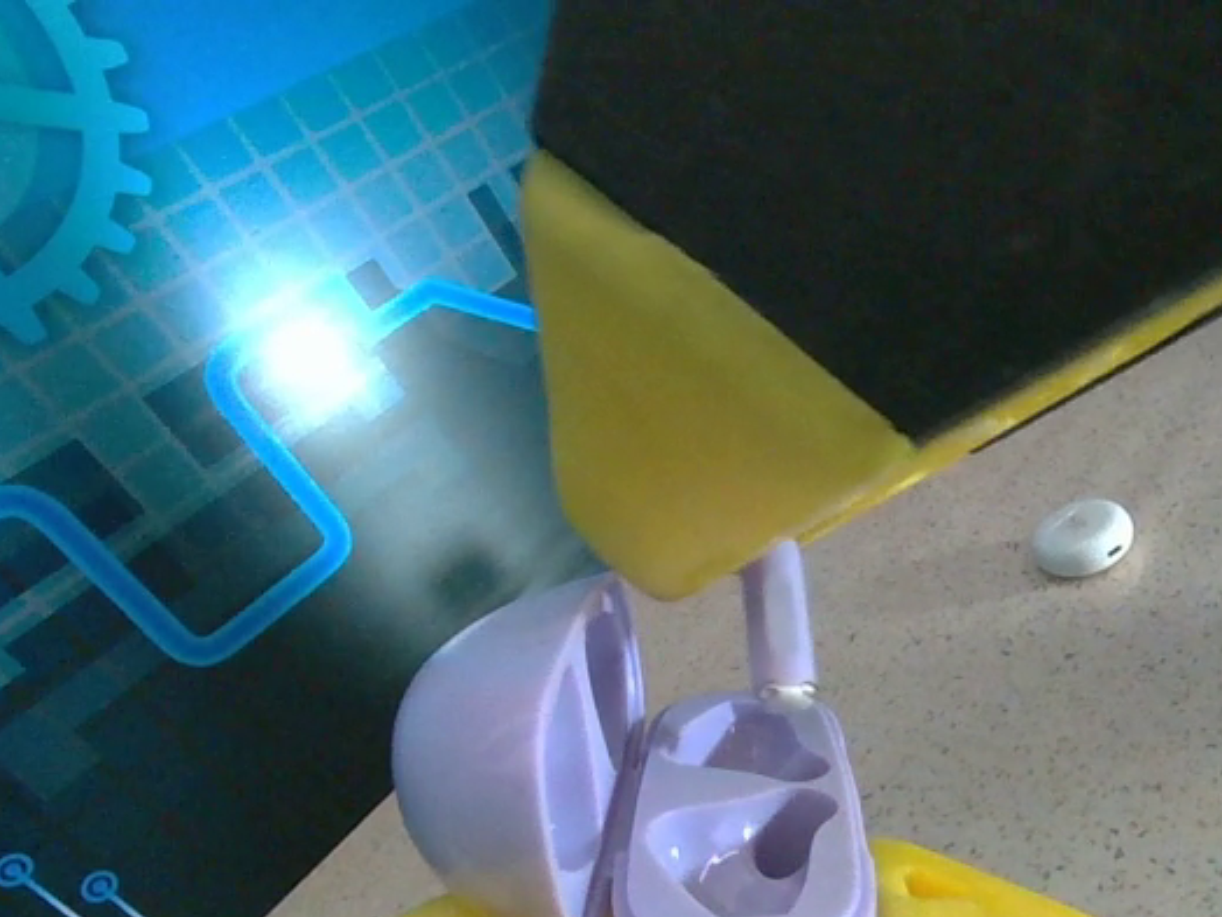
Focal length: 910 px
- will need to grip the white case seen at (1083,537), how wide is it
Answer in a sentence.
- The white case seen at (1083,537) has a width of 2.0 inches.
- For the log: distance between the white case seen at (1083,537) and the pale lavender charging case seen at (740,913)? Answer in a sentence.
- The estimated distance from the pale lavender charging case seen at (740,913) to the white case seen at (1083,537) is 16.4 inches.
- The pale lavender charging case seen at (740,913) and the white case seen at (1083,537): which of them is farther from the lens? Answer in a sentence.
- For the pale lavender charging case seen at (740,913) versus the white case seen at (1083,537), the deeper object is the white case.
